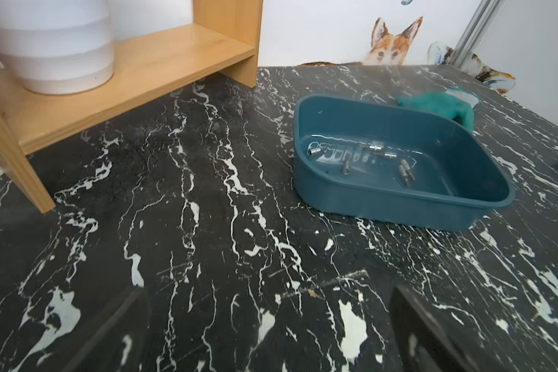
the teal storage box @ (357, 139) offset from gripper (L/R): 13 cm right.
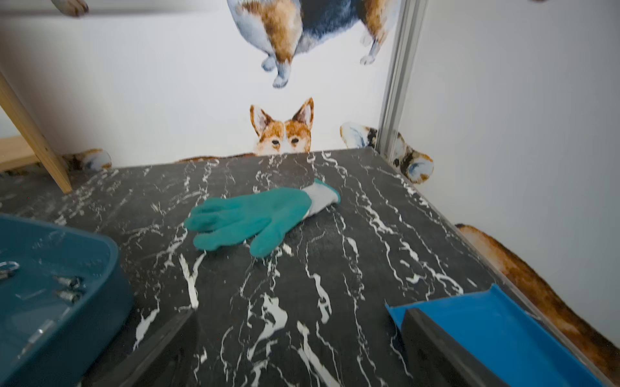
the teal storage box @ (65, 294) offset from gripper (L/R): 25 cm left.
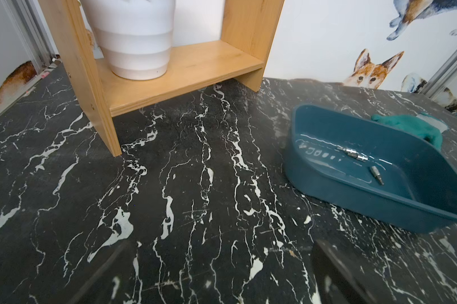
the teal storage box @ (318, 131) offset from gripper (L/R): 18 cm right.
